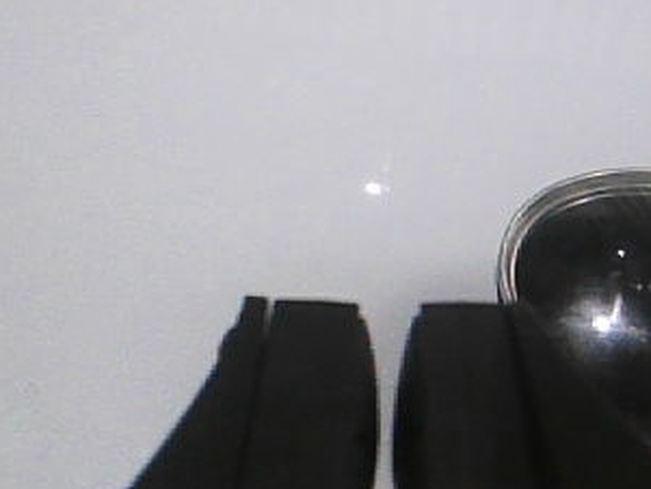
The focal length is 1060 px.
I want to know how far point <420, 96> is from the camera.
65.9 centimetres
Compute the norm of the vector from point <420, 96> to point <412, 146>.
5.8 centimetres
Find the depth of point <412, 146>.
61.4 centimetres
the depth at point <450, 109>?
65.1 centimetres
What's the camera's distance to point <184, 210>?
54.7 centimetres
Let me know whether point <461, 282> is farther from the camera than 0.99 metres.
nope
